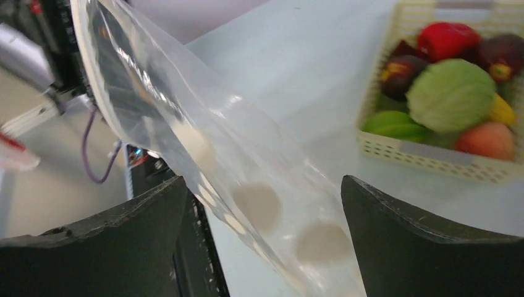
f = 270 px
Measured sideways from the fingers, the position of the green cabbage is 23.9 centimeters right.
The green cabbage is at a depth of 33.8 centimeters.
